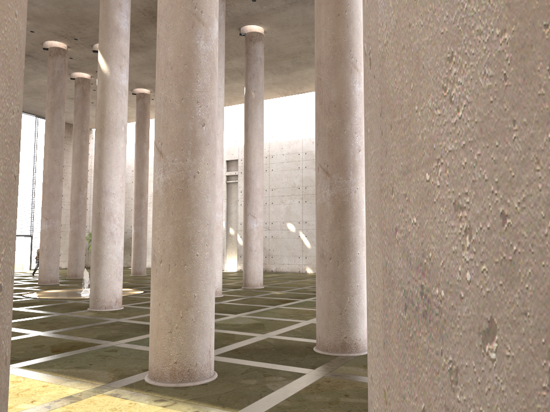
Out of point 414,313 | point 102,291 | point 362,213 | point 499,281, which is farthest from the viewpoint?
point 102,291

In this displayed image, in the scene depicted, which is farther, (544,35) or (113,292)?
(113,292)

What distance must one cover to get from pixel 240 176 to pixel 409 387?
1193 inches

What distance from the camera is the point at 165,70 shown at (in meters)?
5.91

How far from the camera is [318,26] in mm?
7761

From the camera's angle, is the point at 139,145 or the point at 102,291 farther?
the point at 139,145

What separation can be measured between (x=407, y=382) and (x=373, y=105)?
0.75 meters

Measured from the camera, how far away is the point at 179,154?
227 inches

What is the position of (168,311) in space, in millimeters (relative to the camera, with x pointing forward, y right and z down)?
(5623, -1259, 1246)

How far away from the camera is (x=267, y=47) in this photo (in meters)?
21.3

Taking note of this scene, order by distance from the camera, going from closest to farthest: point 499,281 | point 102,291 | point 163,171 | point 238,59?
point 499,281
point 163,171
point 102,291
point 238,59

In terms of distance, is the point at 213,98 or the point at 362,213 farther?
the point at 362,213

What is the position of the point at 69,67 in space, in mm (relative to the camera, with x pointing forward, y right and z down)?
(23803, -10267, -6912)

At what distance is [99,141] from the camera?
12.4 metres

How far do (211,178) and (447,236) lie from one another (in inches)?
198

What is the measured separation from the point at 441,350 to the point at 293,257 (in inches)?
1103

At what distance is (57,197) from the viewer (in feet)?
66.9

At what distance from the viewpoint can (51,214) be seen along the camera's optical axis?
20216 millimetres

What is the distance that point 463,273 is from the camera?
108cm

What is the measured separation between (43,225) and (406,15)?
2152 cm

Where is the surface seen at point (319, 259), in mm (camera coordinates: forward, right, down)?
(7433, 700, 834)

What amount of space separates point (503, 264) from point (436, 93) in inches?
16.8

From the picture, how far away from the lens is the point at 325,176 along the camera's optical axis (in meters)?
7.44
